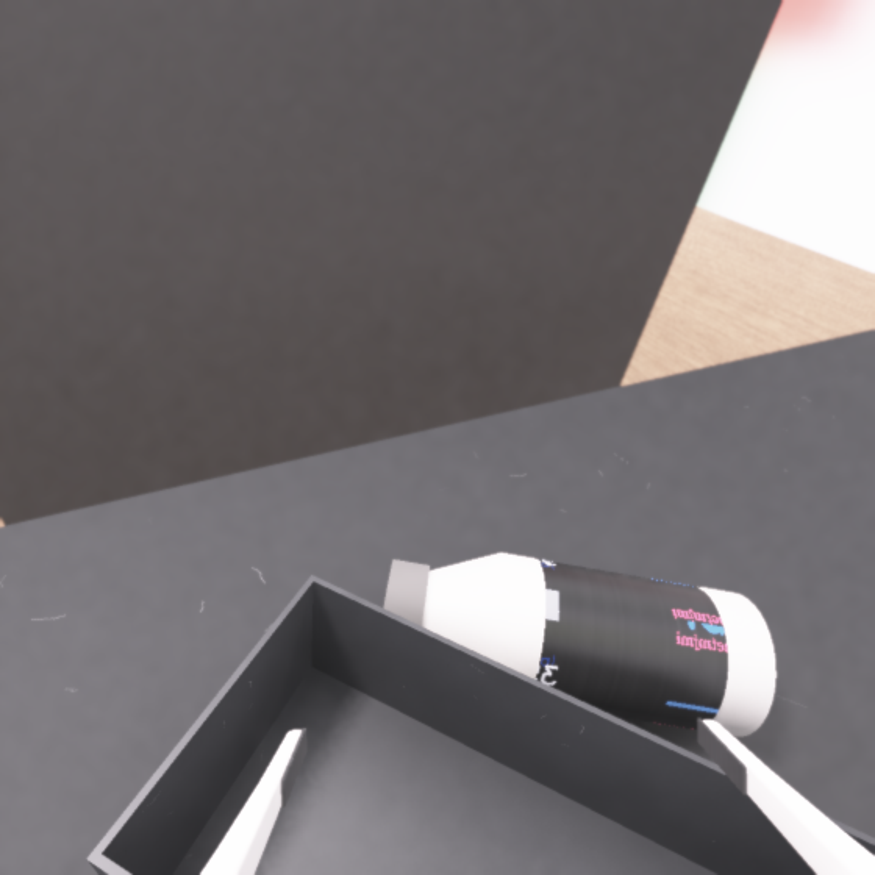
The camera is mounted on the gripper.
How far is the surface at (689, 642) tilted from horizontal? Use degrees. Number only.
27

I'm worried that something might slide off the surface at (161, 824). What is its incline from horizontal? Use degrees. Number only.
90

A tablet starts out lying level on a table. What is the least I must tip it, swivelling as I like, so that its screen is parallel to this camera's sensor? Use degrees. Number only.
53

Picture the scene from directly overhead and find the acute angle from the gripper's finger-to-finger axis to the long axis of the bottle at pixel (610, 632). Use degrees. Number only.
6

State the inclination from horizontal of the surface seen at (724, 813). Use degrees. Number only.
90

